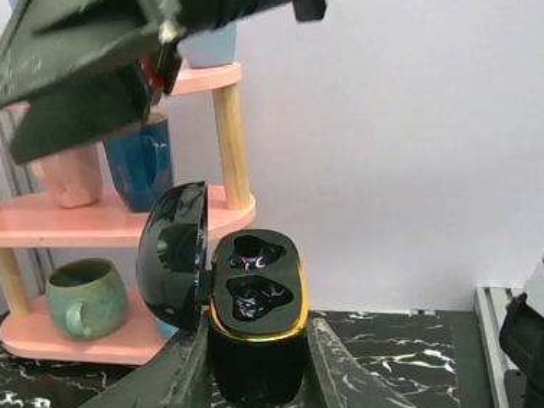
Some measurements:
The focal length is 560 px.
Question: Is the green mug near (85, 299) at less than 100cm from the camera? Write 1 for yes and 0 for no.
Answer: 1

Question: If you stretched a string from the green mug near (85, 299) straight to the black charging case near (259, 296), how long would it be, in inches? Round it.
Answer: Somewhere around 25in.

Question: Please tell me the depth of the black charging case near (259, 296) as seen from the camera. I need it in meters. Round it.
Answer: 0.13m or so.

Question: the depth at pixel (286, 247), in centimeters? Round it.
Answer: The camera is 14cm from pixel (286, 247).

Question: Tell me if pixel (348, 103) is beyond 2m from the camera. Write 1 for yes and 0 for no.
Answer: 0

